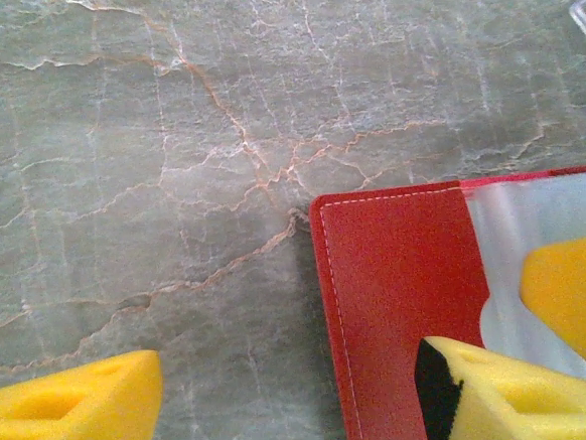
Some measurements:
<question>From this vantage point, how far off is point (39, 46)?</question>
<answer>0.125 metres</answer>
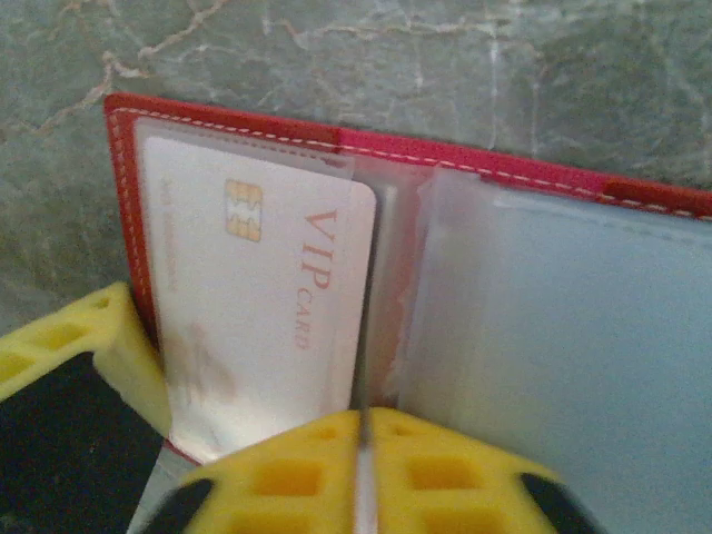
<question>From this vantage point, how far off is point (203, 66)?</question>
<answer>0.089 metres</answer>
